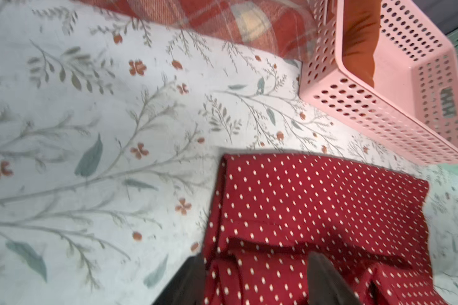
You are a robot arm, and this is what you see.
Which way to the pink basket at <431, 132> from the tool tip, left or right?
right

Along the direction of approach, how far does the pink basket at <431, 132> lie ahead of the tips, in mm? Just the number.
223

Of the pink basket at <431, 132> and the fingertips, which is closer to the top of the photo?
the pink basket at <431, 132>

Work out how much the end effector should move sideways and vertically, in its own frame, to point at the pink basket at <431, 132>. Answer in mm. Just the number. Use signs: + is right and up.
263, -34

